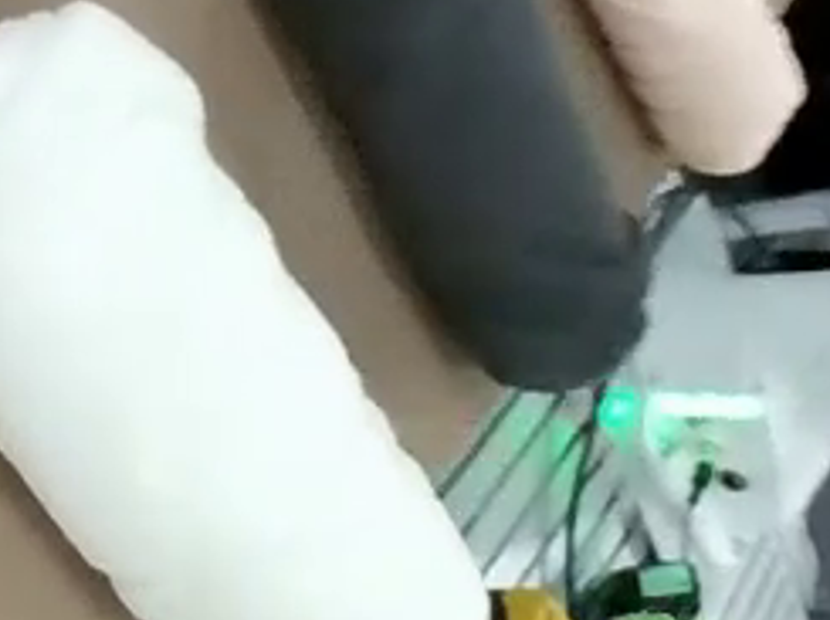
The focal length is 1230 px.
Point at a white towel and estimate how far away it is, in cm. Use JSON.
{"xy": [42, 198], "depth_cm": 26.2}
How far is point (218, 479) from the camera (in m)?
0.287
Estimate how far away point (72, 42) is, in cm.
27.4
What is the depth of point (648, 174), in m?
0.574
